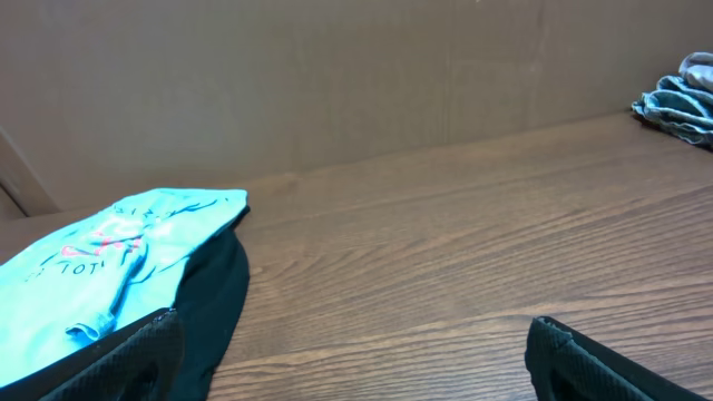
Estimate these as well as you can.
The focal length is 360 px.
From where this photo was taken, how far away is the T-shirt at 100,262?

40.5cm

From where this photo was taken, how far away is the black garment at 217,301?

35.3cm

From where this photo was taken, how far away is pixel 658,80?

61.6cm

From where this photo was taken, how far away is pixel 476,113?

60.2cm

